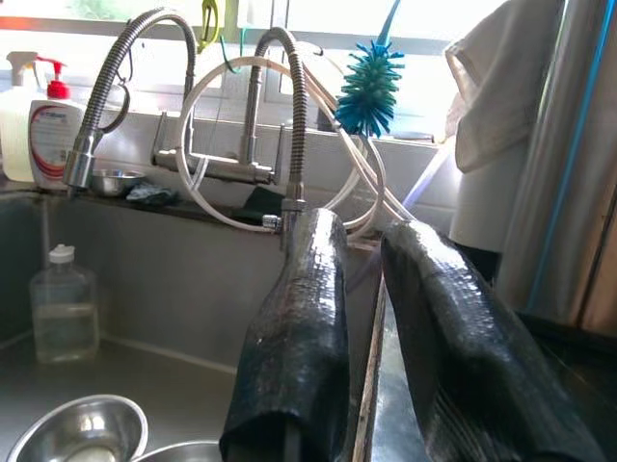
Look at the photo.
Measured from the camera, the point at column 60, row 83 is 23 inches away.
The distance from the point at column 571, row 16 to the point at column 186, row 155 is 17 inches.
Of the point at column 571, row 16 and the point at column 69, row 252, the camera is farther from the point at column 69, row 252.
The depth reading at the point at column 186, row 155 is 21 inches.
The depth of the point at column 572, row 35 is 10 inches.
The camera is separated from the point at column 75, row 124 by 23 inches.
